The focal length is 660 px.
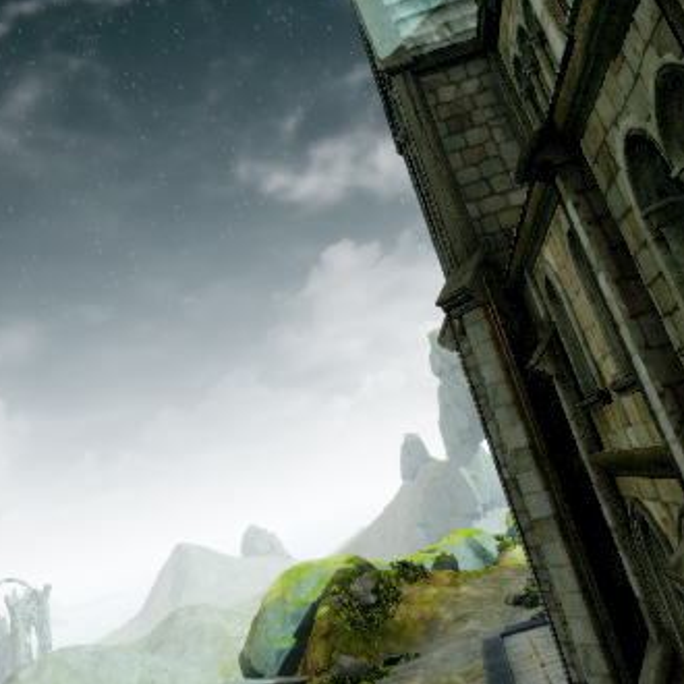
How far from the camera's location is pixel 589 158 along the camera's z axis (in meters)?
6.75

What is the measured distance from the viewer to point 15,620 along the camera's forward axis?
84.6 metres

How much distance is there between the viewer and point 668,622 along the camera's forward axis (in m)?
10.4

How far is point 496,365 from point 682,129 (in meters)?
8.29

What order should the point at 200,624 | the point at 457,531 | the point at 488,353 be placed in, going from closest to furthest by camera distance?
the point at 488,353 < the point at 457,531 < the point at 200,624

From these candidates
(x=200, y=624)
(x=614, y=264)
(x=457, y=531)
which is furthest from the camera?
(x=200, y=624)

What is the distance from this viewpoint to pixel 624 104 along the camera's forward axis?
5445mm

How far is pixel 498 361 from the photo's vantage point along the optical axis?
12909 mm

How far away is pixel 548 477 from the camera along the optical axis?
12.5 m

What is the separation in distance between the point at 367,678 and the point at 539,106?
1847cm

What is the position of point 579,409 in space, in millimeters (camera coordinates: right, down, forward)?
(3862, 965, 11079)

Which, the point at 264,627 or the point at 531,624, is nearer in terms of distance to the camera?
the point at 531,624

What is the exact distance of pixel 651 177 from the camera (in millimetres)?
5828

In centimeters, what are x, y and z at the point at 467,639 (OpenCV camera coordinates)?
(437, 985, 2514)

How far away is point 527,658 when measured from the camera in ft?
68.8

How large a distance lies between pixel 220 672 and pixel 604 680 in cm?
6196

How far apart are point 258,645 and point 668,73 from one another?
3052 centimetres

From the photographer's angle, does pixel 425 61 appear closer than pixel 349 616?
Yes

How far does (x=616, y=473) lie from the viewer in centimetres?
1027

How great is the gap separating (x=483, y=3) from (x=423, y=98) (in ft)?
8.41

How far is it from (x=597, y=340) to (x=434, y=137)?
275 inches

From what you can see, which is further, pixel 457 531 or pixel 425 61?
pixel 457 531

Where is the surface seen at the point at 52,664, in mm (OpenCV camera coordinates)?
(-24287, 26095, 62338)
